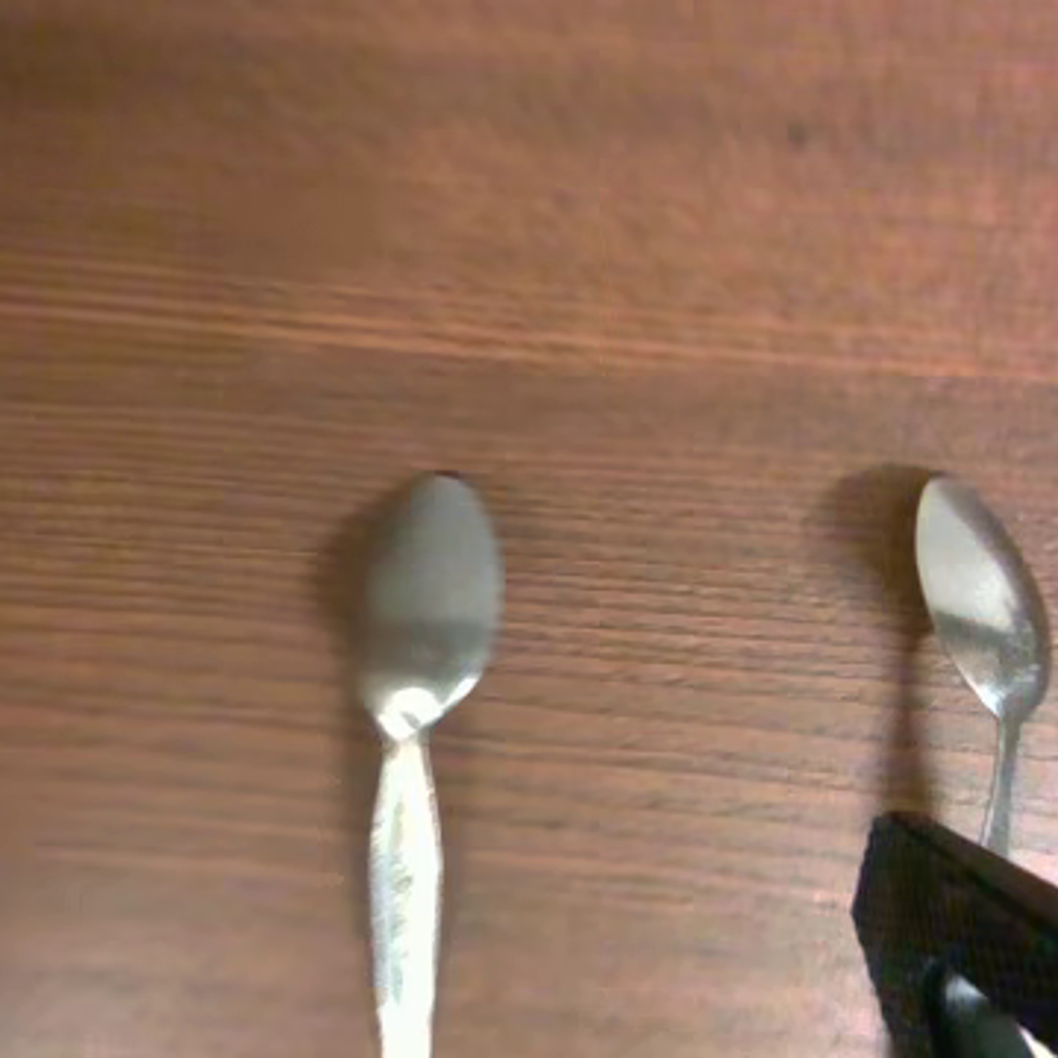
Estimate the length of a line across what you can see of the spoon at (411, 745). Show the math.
Real span ≈ 10.5 cm
Endpoints: (376, 998), (450, 477)
Span in pixels = √((450 - 376)² + (998 - 477)²) = 526 px
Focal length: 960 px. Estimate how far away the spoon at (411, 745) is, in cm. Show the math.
Depth = focal length × real span / span in pixels = 960 × 10.5 / 526 = 19.2 cm
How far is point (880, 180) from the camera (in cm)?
16.9
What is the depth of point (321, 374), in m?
0.18
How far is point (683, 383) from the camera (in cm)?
17.5
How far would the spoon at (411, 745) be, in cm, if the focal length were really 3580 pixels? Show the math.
Depth = focal length × real span / span in pixels = 3580 × 10.5 / 526 = 71.5 cm
